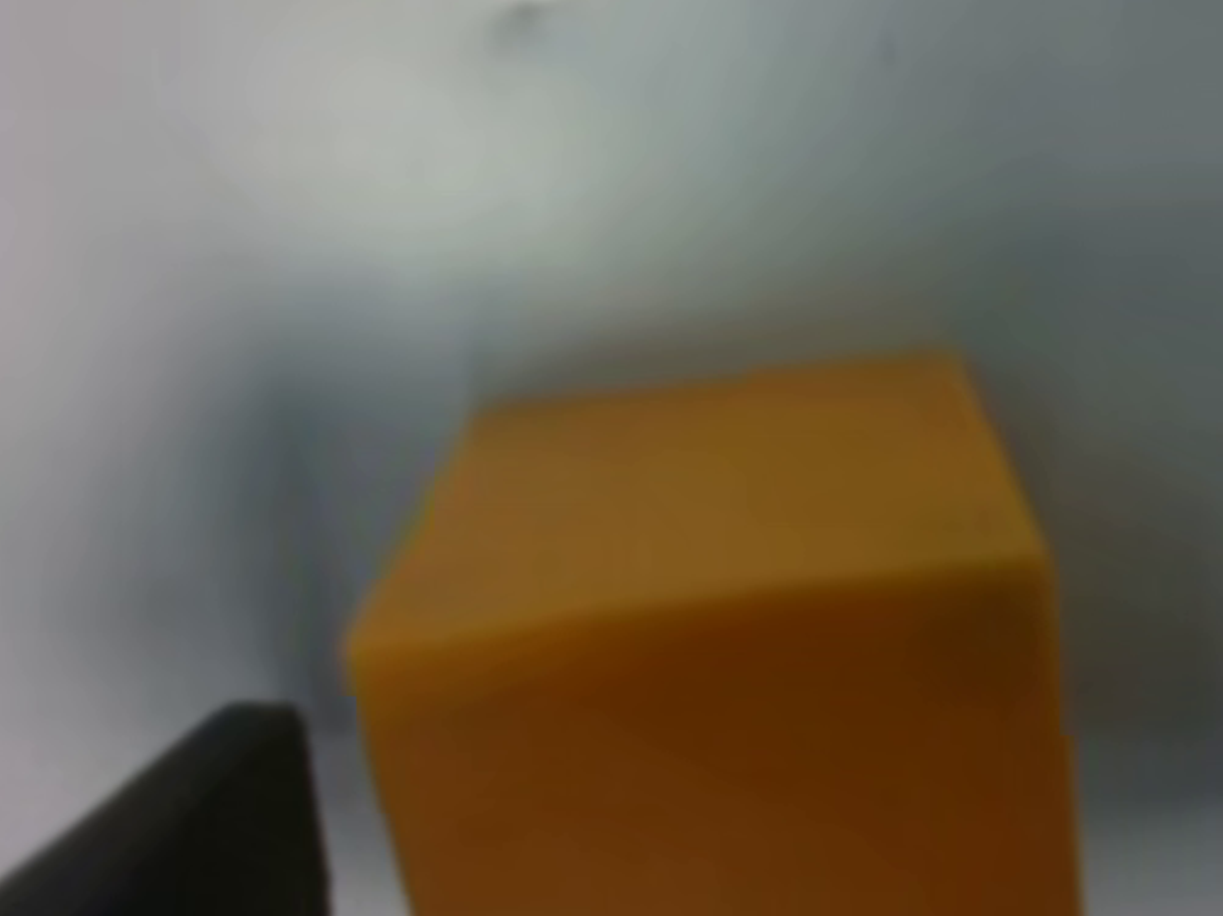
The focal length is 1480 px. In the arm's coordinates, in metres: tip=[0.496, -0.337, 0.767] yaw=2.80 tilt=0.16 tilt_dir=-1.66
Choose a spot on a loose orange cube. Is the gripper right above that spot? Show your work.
Loose orange cube: at (726, 653)
Spot straight below the gripper: (782, 755)
Error right in the image ≈ -0.004 m
Error up in the image ≈ 0.022 m
Image right, in the arm's axes = (cos(yaw), sin(yaw)) = (cos(2.80), sin(2.80)) = (-0.942, 0.335)
Image up, in the arm's axes = (-sin(yaw), cos(yaw)) = (-0.335, -0.942)
Move = error right * image right + error up * image up = -0.004 * (-0.942, 0.335) + 0.022 * (-0.335, -0.942) = (-0.004, -0.022) m
Target = tip + move = (0.496, -0.337) + (-0.004, -0.022) = (0.492, -0.359) m
Distance to move = sqrt((-0.004)^2 + (-0.022)^2) = 0.022 m
Lined up (within 0.02 m)? 0.022 >= 0.02, so no
